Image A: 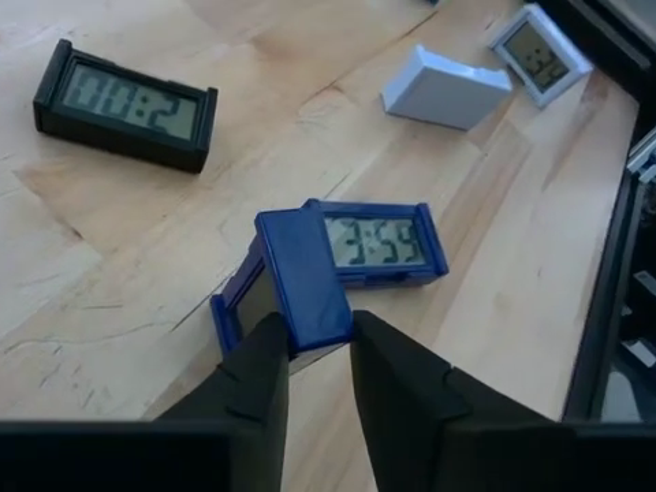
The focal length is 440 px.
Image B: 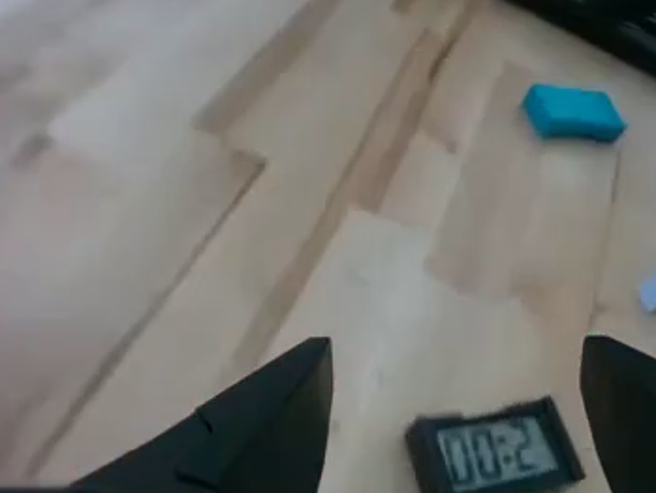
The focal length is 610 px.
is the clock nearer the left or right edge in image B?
right
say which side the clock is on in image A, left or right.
left
